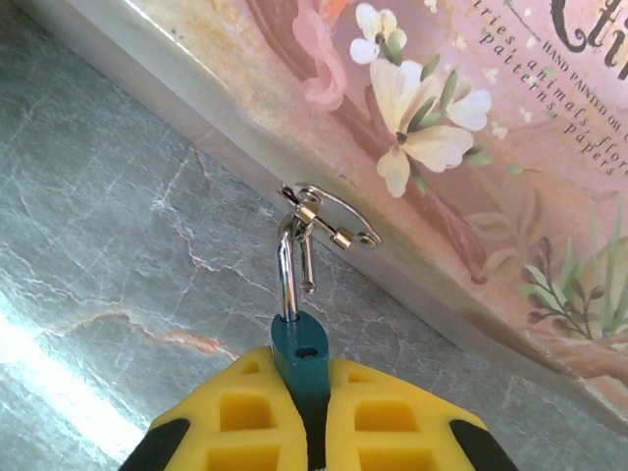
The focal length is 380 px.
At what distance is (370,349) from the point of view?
0.557ft

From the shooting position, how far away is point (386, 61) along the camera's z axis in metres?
0.077

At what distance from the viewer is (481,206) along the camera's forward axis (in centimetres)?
8.8

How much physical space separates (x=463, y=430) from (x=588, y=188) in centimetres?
6.8

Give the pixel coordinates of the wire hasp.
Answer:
(334,218)

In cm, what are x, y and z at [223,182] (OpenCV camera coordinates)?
(-3.7, -2.0, 14.9)

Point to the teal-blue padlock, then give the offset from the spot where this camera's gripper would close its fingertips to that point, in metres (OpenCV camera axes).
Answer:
(302,355), offset (-0.003, -0.010, -0.016)

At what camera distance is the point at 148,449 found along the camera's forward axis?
0.056m

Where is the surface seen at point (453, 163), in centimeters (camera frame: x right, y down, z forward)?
(3.0, -1.5, 8.4)

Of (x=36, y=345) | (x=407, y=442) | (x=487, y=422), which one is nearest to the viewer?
(x=407, y=442)

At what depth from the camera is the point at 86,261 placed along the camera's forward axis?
136mm

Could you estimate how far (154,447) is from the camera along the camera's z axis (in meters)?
0.057

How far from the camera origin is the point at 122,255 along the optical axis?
139 mm

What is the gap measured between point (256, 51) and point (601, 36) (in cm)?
8.2

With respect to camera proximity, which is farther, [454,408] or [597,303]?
[597,303]

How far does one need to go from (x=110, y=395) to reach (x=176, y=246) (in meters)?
0.059

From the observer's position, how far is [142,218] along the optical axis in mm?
141

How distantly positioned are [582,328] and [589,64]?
0.212ft

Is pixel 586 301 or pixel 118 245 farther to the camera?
pixel 118 245
